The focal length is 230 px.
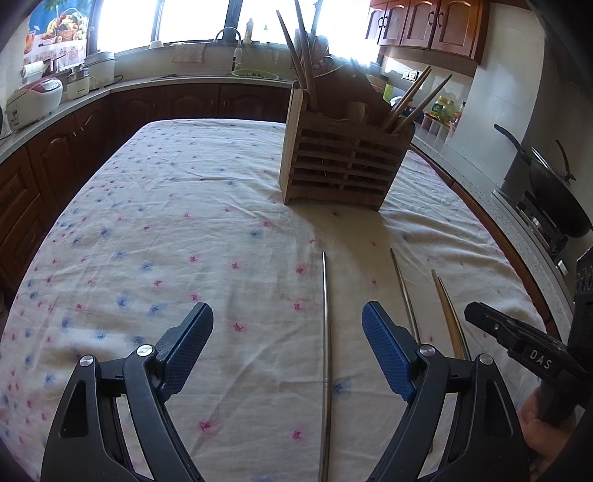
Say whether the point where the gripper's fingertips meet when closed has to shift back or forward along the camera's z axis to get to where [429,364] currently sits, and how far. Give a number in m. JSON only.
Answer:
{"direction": "back", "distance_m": 0.069}

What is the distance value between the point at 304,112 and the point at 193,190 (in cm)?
16.0

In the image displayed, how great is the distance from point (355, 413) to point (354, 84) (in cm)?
33.7

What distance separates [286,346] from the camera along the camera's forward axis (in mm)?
152

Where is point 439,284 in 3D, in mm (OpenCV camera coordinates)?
(181, 48, 221)

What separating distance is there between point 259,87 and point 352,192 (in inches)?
43.12

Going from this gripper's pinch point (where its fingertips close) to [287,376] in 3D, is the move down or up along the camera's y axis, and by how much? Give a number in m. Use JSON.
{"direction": "down", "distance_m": 0.055}

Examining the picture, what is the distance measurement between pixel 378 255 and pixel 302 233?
0.087m

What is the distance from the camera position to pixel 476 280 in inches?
9.43

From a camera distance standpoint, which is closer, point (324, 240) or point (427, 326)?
point (427, 326)

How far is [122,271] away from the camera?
0.538ft

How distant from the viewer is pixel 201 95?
0.995 meters

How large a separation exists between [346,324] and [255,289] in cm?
8.0

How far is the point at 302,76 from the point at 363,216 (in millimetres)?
188

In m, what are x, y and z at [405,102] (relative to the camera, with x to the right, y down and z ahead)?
(0.157, -0.184, 0.227)

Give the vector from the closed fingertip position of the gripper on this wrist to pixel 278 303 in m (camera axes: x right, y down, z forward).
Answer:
(-0.005, 0.012, 0.046)

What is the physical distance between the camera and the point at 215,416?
0.107m

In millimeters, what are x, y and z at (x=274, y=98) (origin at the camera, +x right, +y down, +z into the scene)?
(-60, -794, 1079)

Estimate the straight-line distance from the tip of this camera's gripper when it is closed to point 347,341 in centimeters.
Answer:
7.0

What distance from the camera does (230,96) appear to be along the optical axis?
3.383 feet

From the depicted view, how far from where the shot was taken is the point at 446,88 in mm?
865

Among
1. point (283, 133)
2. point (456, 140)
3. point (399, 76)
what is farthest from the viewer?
point (399, 76)

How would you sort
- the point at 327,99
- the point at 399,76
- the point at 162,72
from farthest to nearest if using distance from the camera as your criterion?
1. the point at 399,76
2. the point at 162,72
3. the point at 327,99

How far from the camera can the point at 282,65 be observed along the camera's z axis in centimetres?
130.4

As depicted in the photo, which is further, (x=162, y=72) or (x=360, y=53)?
(x=360, y=53)

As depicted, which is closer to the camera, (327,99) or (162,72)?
(327,99)

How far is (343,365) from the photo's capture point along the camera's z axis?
14.7 centimetres
